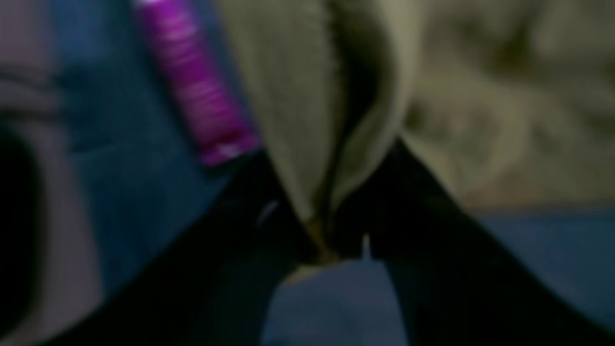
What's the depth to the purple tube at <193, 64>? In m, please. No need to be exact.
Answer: 0.15 m
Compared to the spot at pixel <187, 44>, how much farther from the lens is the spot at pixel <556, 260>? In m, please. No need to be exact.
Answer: 0.04 m
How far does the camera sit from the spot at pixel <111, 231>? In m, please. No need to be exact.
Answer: 0.17 m
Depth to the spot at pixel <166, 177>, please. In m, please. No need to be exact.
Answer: 0.17 m
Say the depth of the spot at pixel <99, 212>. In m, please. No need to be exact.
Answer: 0.17 m
